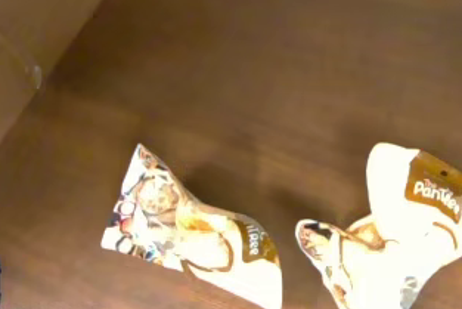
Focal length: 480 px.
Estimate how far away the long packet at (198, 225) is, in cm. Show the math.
True size ≈ 18.2 cm
Endpoints: (120, 195), (278, 257)
Size in pixels = sqrt((278 - 120)^2 + (257 - 195)^2) = 170 px
Distance = focal length * true size / size in pixels = 480 * 18.2 / 170 = 51.4 cm
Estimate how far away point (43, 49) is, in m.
0.673
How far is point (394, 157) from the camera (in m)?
0.486
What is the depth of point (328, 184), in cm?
54.5
